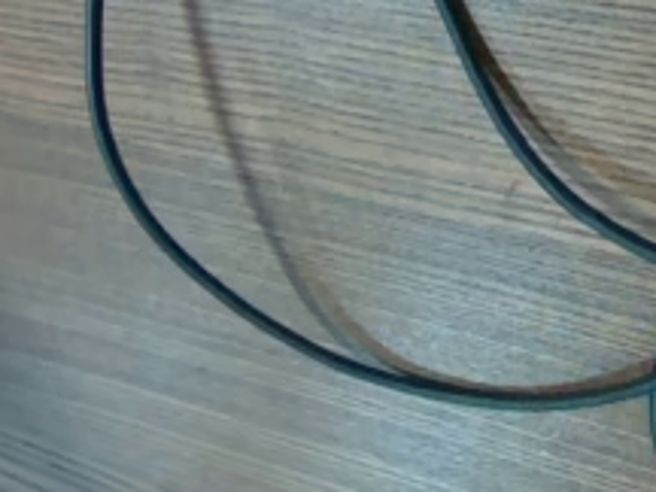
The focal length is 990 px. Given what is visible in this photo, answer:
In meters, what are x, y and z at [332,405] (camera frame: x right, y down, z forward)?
(0.003, 0.044, 0.282)

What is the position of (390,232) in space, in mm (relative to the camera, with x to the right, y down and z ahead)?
(16, -4, 249)

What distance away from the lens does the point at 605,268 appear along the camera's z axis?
0.220m

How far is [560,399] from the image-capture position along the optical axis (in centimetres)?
23.9

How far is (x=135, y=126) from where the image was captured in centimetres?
28.1

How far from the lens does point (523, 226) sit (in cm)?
22.8

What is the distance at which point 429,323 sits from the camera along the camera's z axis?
253 mm

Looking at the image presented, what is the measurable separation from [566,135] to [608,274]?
1.35 inches

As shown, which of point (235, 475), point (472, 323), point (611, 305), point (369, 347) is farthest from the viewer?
point (235, 475)

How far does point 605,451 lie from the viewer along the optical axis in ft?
0.784

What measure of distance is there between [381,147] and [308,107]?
2.2 cm

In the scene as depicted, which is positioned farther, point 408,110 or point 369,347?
point 369,347

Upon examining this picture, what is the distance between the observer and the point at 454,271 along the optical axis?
243 millimetres

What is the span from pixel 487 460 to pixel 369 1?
0.122m

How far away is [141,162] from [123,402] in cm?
8.5

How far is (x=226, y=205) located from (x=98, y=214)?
4.8 cm

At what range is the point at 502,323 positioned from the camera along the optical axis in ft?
0.791

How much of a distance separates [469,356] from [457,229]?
0.035 metres

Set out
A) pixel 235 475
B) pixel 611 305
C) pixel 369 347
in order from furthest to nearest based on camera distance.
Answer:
pixel 235 475
pixel 369 347
pixel 611 305

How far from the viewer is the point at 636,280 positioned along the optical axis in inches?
8.55

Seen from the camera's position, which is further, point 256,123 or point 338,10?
point 256,123

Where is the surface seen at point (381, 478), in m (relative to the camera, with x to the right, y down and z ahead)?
(0.016, 0.065, 0.282)
